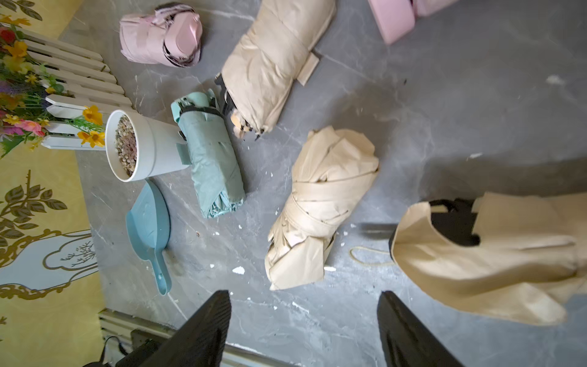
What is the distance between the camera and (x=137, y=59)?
333 mm

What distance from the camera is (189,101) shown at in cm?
27.5

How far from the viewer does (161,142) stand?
11.43 inches

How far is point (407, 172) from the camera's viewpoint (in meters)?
0.21

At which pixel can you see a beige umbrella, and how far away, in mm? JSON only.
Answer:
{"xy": [321, 206], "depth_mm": 191}

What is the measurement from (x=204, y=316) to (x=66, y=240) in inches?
30.35

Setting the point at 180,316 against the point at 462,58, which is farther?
the point at 180,316

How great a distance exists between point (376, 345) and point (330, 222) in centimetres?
15.7

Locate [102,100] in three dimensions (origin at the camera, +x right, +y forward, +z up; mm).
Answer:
(-356, 370, 141)

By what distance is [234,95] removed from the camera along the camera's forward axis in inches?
8.53

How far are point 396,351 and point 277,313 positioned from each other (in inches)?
10.37

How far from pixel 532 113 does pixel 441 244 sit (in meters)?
0.13

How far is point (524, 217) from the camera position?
5.19 inches

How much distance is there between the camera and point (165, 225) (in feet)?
1.29

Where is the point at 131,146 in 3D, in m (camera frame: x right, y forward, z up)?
(-0.242, 0.296, 0.052)

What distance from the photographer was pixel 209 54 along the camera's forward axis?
1.022 feet

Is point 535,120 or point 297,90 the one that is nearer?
point 535,120
